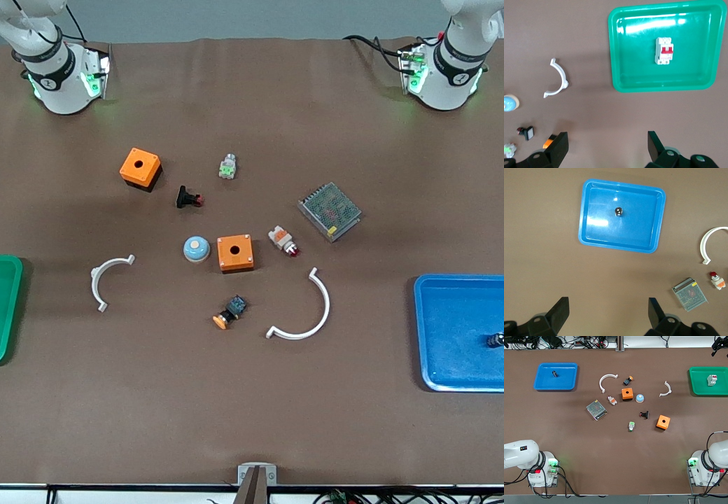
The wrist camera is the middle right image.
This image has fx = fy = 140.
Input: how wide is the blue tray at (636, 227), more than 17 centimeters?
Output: Yes
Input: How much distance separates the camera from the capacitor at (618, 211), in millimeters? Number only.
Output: 524
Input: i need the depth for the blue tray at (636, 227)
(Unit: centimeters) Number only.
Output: 58
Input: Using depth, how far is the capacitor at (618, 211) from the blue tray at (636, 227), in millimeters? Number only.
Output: 111
